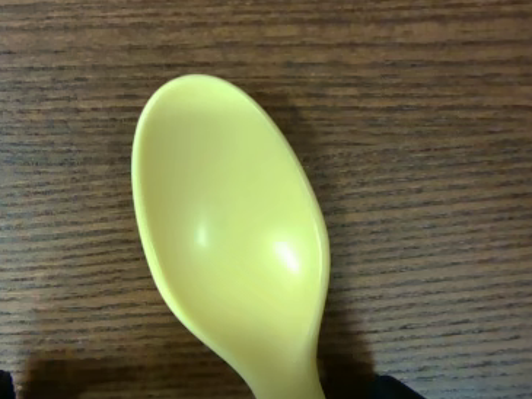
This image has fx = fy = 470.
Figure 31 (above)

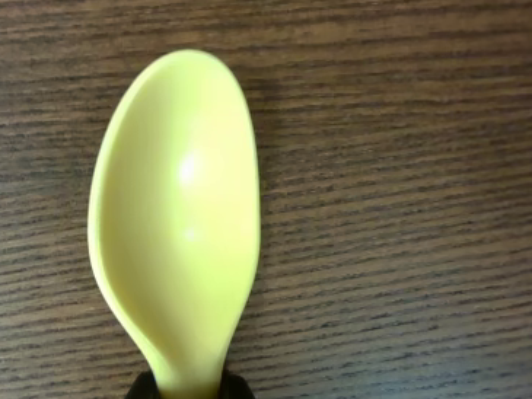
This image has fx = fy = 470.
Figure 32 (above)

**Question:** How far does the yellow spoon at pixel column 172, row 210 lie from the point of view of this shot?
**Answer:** 8.6 cm

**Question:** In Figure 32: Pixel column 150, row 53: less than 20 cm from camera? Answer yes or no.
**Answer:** yes

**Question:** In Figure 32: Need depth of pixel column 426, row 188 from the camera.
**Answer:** 10.2 cm

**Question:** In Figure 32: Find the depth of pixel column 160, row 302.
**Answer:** 8.4 cm

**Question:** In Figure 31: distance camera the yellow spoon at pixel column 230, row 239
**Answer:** 8.6 cm

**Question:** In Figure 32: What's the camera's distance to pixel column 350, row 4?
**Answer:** 9.8 cm

